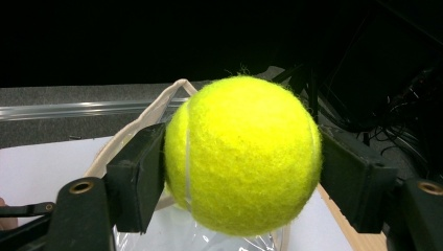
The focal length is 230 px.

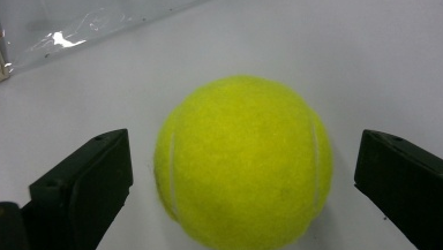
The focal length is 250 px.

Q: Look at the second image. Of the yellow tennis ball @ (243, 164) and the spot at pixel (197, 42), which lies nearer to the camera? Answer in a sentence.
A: Of the yellow tennis ball @ (243, 164) and the spot at pixel (197, 42), the lower depth value goes to the yellow tennis ball @ (243, 164).
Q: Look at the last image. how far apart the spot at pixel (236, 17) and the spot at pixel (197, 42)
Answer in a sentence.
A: The real-world distance between the spot at pixel (236, 17) and the spot at pixel (197, 42) is approximately 1.1 inches.
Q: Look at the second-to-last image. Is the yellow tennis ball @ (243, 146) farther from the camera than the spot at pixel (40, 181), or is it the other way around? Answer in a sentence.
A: Comparing the yellow tennis ball @ (243, 146) with the spot at pixel (40, 181), the object at greater depth is the spot at pixel (40, 181).
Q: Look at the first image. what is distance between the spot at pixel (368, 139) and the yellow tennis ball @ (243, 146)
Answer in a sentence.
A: The yellow tennis ball @ (243, 146) lies at a distance from the spot at pixel (368, 139) of about 68.0 inches.
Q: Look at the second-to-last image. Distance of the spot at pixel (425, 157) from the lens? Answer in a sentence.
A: Seen from the camera, the spot at pixel (425, 157) lies at a depth of 58.4 inches.
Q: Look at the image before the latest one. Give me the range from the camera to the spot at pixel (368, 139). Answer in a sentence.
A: The range from the camera to the spot at pixel (368, 139) is 58.9 inches.
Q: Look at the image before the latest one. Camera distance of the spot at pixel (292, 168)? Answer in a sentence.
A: The camera is separated from the spot at pixel (292, 168) by 2.9 inches.
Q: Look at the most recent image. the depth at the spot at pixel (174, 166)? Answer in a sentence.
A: From where the picture was taken, the spot at pixel (174, 166) is about 3.0 inches away.
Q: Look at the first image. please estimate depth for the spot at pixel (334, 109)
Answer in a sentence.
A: The z-distance from the camera to the spot at pixel (334, 109) is 61.8 inches.
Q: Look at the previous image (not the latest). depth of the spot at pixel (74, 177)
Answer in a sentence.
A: The spot at pixel (74, 177) appears at a camera distance of 13.6 inches.
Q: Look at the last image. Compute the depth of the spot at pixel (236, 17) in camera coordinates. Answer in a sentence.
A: The spot at pixel (236, 17) has a depth from the camera of 5.9 inches.
